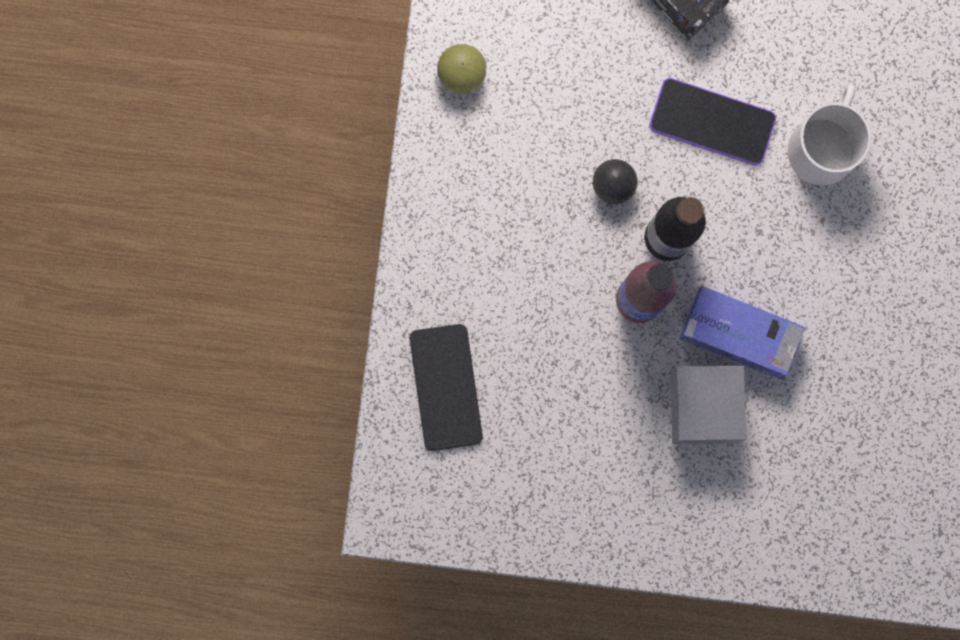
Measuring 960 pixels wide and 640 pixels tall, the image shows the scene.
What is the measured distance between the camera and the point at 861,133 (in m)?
3.082

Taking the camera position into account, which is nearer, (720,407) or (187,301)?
(720,407)

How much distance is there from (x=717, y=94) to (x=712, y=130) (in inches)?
1.83

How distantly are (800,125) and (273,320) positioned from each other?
102.4cm

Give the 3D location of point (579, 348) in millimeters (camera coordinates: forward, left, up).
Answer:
(3105, -124, -36)

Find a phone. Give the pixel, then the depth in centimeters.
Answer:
(446, 387), 308.5 centimeters

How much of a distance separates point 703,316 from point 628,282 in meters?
0.140

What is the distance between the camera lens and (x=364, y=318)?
3.780 metres

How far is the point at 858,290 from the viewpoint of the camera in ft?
10.260

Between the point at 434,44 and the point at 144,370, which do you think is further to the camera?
the point at 144,370

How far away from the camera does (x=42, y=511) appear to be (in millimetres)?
3729

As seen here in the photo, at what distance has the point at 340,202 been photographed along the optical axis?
3797mm

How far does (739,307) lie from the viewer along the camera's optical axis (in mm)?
3068

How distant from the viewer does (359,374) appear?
3.770m

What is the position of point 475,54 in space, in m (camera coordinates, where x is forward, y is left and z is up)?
(3.088, 0.006, 0.329)

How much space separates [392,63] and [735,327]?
969mm

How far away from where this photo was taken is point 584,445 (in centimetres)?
309.2

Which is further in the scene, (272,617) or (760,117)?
(272,617)
